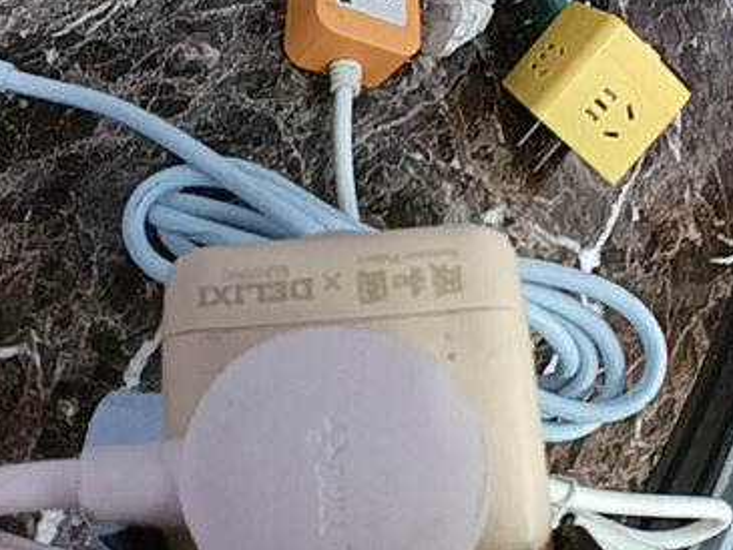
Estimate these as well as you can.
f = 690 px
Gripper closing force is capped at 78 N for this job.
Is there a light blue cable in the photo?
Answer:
Yes, there is.
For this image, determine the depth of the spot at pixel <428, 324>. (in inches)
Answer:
~3.7 in
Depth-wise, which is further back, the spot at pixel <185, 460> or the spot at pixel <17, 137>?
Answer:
The spot at pixel <17, 137>
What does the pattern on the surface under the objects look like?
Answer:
It is dark brown with pale, branching veins like marble.
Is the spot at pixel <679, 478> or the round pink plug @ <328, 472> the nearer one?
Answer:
The round pink plug @ <328, 472>
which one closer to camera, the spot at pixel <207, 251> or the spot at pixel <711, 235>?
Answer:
The spot at pixel <207, 251>
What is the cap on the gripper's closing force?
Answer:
The gripper's closing force is capped at 78 N.
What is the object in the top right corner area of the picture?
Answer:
A yellow cube-shaped plug adapter
